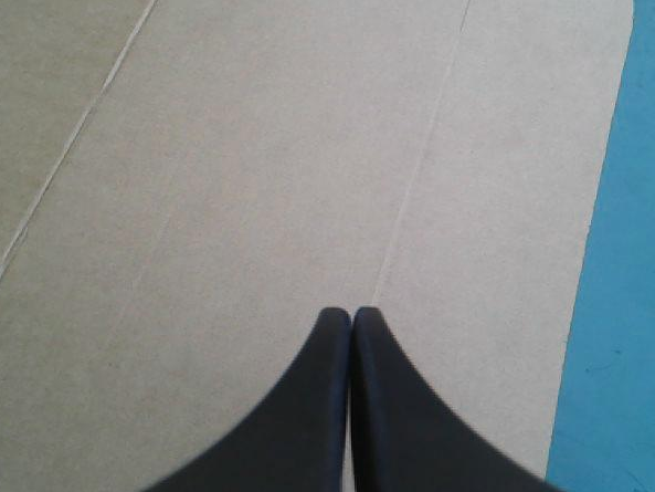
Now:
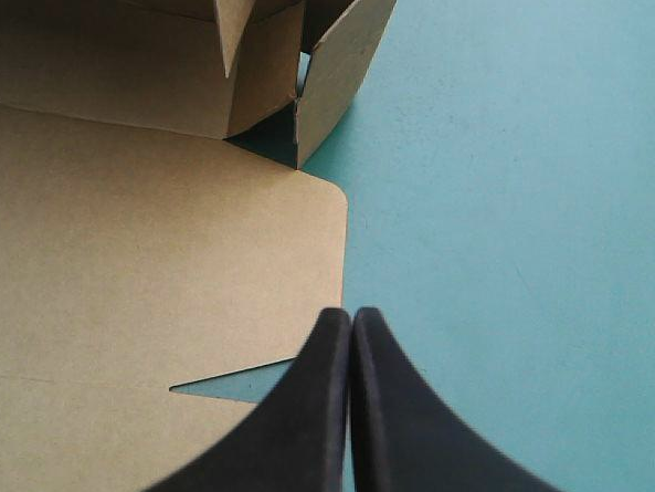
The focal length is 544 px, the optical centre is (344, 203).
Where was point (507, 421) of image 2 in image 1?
out of view
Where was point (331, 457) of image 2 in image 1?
on the gripper
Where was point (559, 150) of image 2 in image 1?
out of view
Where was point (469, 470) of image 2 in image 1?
on the gripper
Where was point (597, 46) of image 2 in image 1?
out of view
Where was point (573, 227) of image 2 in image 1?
out of view
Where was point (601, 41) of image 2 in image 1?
out of view
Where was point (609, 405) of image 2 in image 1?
out of view
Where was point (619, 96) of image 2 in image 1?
out of view
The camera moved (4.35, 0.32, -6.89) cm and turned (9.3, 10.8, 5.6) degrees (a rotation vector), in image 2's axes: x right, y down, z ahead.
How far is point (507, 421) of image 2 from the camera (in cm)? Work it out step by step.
In image 1: out of view, so can't triangulate
Depth ≈ 35.3 cm
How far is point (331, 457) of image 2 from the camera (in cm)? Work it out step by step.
In image 1: it moves with the camera, so can't triangulate
Depth ≈ 6.7 cm
